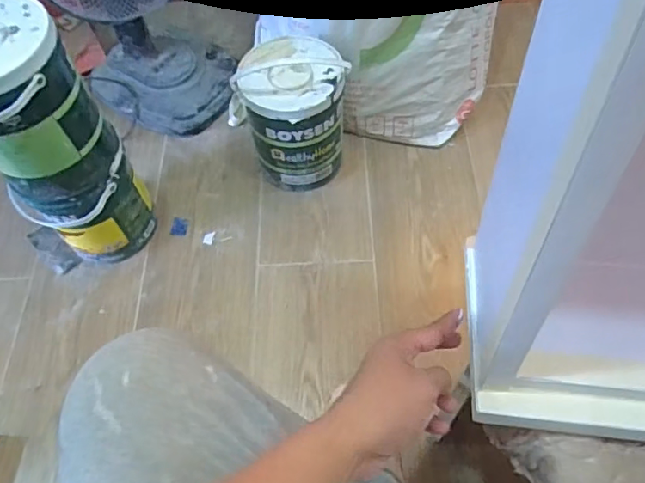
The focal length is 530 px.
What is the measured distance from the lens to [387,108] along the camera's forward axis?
99.7 cm

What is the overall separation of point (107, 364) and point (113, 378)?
0.013m

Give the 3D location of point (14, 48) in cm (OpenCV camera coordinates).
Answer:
(-36.5, -22.9, 62.9)

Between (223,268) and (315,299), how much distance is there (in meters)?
0.177

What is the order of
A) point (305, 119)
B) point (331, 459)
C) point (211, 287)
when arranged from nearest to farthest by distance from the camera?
point (331, 459)
point (305, 119)
point (211, 287)

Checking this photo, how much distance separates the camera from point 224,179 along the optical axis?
1.049m

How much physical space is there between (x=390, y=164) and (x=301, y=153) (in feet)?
0.679

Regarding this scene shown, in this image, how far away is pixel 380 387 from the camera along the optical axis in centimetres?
36.9

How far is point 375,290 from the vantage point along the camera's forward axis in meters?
0.903

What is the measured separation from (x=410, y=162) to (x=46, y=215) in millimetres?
647

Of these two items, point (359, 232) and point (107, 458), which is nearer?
point (107, 458)

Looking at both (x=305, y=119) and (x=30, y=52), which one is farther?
(x=305, y=119)

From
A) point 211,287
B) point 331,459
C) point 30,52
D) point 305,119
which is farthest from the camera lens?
point 211,287

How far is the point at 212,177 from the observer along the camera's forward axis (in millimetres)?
1052

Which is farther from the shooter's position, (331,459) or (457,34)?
(457,34)

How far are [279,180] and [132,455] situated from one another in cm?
71.8

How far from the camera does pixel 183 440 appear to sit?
34.6 centimetres

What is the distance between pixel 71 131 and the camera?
71.5cm

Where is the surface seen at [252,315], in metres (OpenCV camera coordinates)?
(-0.118, 0.125, 0.896)

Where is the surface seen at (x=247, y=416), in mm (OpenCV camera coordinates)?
(-55, 129, 391)

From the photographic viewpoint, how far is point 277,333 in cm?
87.6

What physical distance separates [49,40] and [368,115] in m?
0.554

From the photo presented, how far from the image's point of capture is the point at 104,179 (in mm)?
794
